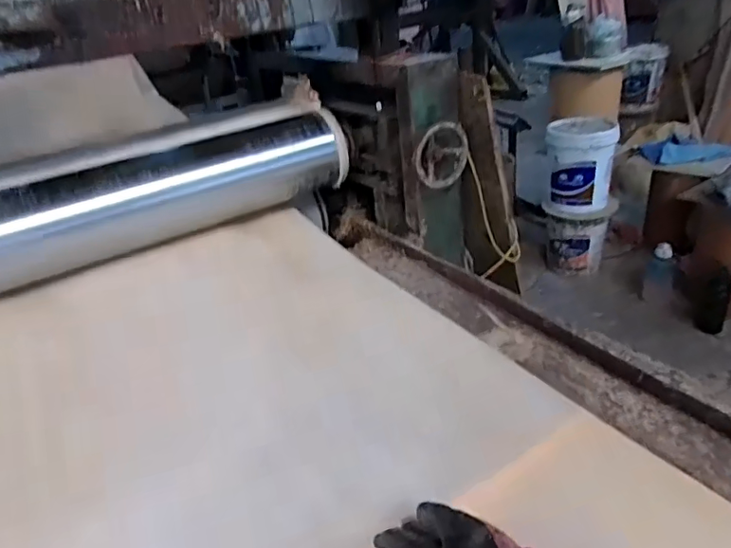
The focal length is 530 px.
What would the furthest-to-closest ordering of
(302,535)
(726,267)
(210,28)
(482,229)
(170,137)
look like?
1. (726,267)
2. (482,229)
3. (170,137)
4. (210,28)
5. (302,535)

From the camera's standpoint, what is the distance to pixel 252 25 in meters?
1.17

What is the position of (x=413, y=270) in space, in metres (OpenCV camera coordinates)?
(0.116, -0.008, 1.255)

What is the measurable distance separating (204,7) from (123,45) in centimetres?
18.1

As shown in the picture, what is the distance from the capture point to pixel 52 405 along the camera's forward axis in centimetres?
98.6

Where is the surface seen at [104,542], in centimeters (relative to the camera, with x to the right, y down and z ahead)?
(-34.7, 35.8, 70.7)

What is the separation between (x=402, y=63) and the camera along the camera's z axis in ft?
4.20

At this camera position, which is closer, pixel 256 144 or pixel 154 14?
pixel 154 14

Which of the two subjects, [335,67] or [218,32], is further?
[335,67]

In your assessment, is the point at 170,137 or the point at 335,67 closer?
the point at 170,137

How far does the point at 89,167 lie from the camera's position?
1.17 meters

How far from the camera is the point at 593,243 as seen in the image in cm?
252.4

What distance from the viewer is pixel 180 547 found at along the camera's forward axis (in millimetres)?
687

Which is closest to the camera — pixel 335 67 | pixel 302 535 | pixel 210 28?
pixel 302 535

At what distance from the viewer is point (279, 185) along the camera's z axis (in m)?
1.43

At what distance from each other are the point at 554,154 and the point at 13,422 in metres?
2.23

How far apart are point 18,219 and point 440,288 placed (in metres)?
0.93

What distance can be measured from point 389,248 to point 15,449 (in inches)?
34.34

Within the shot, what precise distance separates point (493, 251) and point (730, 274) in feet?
3.95

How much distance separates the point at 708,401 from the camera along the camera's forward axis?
0.81 m

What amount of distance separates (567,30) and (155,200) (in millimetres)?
2125

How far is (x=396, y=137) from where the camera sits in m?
1.37

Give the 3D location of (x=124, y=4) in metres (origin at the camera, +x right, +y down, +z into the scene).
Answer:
(-0.460, -0.516, 1.013)
